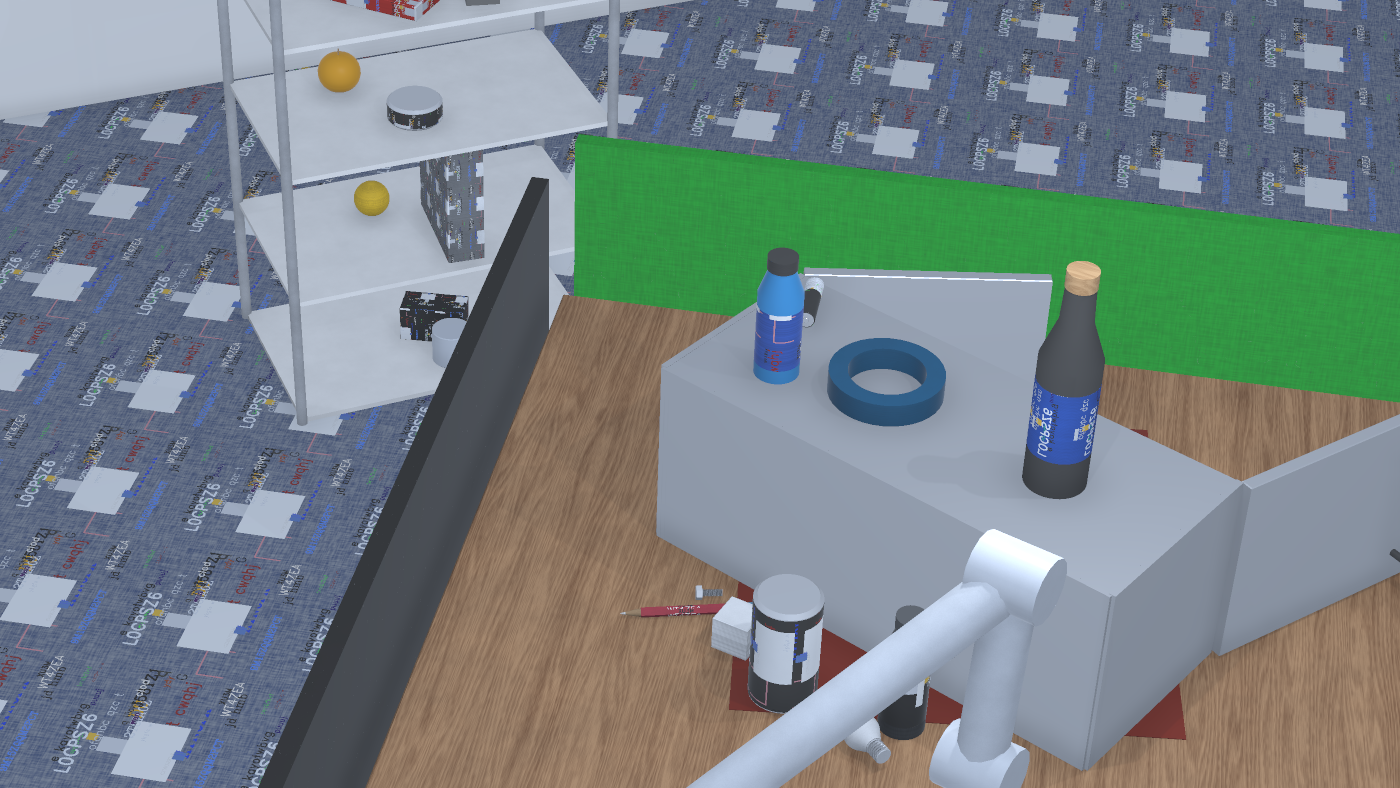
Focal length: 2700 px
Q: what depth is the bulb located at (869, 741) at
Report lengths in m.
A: 2.47 meters.
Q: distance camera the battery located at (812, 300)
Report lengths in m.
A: 2.69 meters.
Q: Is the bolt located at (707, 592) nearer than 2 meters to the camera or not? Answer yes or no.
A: No.
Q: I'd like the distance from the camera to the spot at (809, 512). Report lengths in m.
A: 2.57 meters.
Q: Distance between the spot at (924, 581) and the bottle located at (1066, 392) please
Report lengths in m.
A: 0.24 meters.
